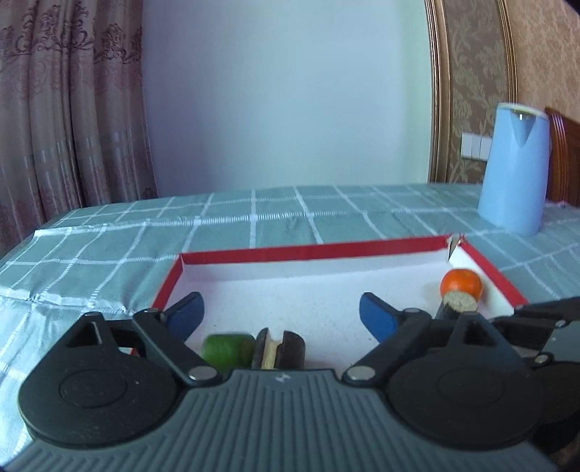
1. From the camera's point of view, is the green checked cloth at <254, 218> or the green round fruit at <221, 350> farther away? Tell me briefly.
Farther: the green checked cloth
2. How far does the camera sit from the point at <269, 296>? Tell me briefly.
25.1 centimeters from the camera.
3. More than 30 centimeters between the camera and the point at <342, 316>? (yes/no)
no
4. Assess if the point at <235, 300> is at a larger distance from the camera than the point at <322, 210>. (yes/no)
no
